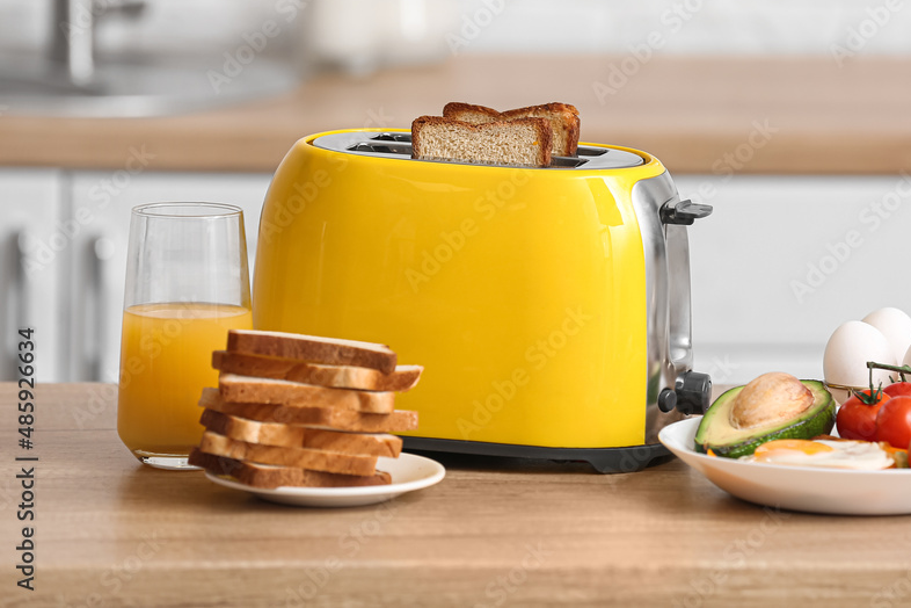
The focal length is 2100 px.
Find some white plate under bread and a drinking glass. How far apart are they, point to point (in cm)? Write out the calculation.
White plate under bread: at (340, 497), depth ~ 118.7 cm
Drinking glass: at (177, 320), depth ~ 126.9 cm
Difference across the image ~ 14.4 cm
Depth difference = 126.9 - 118.7 = 8.2 cm
Total distance = sqrt(difference across the image**2 + depth difference**2) = sqrt(14.4**2 + 8.2**2) = 16.6 cm
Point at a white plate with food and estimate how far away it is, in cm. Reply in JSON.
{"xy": [840, 480], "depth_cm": 117.7}
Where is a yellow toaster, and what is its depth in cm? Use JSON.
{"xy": [496, 289], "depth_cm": 126.9}
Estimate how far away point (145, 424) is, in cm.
127.0
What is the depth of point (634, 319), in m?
1.281
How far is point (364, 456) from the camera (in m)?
1.196
